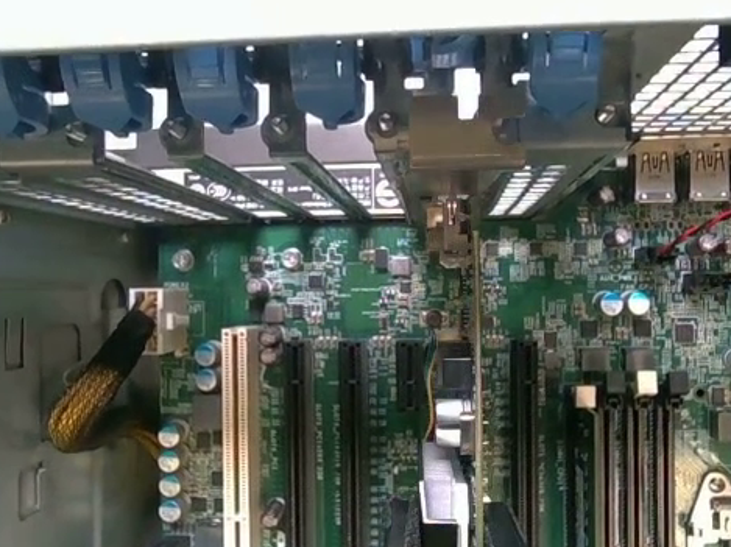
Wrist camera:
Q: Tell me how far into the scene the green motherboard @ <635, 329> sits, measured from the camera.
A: 0.213 m
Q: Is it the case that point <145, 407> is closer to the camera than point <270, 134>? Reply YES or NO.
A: NO
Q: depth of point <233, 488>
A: 0.217 m
